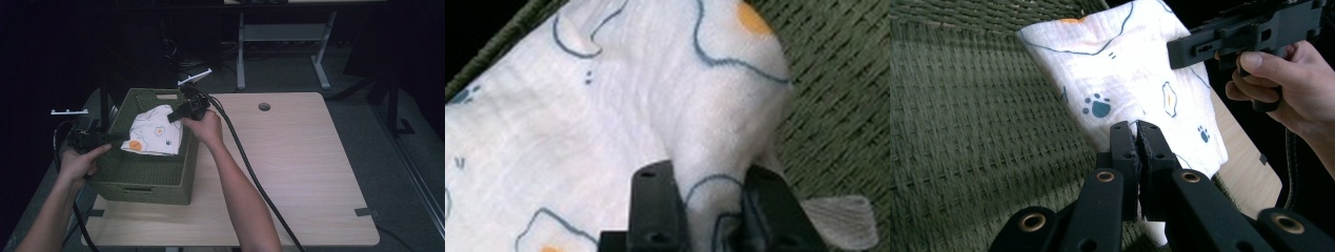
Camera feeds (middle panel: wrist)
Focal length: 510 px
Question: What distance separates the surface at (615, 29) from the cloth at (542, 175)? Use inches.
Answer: 1.8 inches

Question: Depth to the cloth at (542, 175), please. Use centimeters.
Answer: 14.3 centimeters

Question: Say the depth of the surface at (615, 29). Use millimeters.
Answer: 146 millimeters

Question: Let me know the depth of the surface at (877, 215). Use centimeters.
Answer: 25.2 centimeters

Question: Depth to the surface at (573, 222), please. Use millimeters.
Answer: 126 millimeters

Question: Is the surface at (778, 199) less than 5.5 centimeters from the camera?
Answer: no

